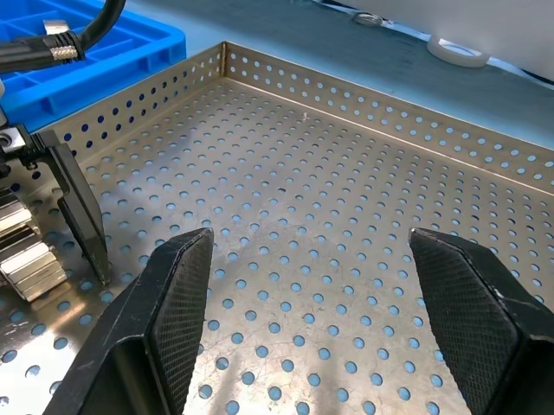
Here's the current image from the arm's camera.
**Which is farther out, the spot at pixel (477, 208) or the spot at pixel (335, 118)?**
Checking the spot at pixel (477, 208) against the spot at pixel (335, 118), the farther from the camera turns out to be the spot at pixel (335, 118).

**The spot at pixel (527, 183) — depth?**
In this image, the depth of the spot at pixel (527, 183) is roughly 12.3 inches.

**the camera and the spot at pixel (170, 331) less than 1 inch apart?**
No

**how far the spot at pixel (348, 205) from the spot at pixel (527, 183)**
As the crow flies, the spot at pixel (348, 205) to the spot at pixel (527, 183) is 7.3 inches.

**The spot at pixel (54, 334) or the spot at pixel (348, 205): which one is nearer the camera?**
When the spot at pixel (54, 334) and the spot at pixel (348, 205) are compared by distance to the camera, the closer is the spot at pixel (54, 334).

**Find the depth of the spot at pixel (236, 169).**
The range from the camera to the spot at pixel (236, 169) is 10.8 inches.

